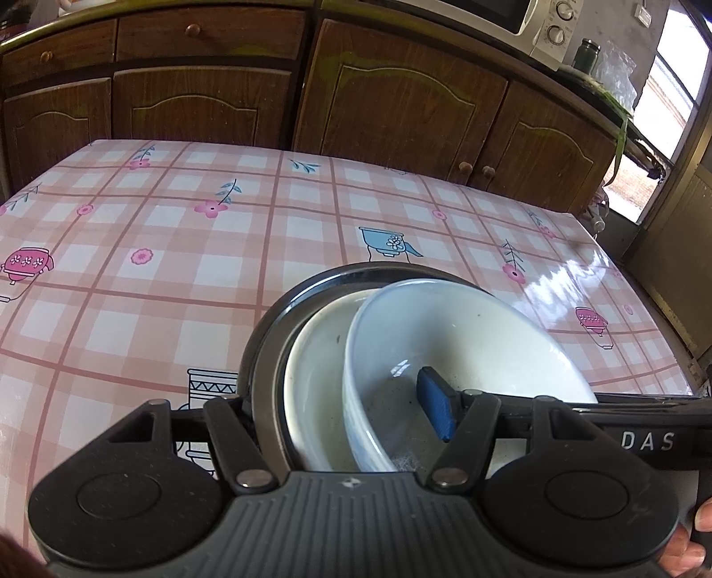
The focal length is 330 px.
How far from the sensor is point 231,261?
0.239 m

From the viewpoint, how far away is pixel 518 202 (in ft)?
1.646

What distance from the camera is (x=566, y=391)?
130 mm

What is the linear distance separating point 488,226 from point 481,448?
0.378m

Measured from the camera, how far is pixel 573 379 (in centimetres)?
13.0

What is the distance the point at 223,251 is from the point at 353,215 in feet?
0.455

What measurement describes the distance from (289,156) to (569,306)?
0.383m

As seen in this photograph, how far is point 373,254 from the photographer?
0.942 ft

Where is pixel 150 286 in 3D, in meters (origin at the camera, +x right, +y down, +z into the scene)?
(-0.142, -0.011, 0.202)

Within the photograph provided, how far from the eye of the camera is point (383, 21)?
0.390 m

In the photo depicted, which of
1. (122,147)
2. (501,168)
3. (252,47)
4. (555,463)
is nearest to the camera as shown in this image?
(555,463)

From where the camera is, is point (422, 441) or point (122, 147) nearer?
point (422, 441)

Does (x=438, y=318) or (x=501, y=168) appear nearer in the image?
(x=438, y=318)

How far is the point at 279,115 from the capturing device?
514 mm

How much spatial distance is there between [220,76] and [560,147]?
2.283 ft

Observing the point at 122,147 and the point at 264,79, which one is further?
the point at 264,79

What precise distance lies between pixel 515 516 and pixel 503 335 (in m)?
0.122

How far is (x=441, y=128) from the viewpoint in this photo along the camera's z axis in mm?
543

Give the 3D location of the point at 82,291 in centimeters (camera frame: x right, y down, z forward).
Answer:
(-19.6, -0.8, 18.0)

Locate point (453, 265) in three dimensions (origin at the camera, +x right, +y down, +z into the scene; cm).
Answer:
(9.7, -3.6, 31.1)

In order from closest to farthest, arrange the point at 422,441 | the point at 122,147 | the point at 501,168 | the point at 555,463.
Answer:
the point at 555,463 < the point at 422,441 < the point at 122,147 < the point at 501,168

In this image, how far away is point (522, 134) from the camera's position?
54.9 cm

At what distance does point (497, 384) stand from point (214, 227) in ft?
0.796
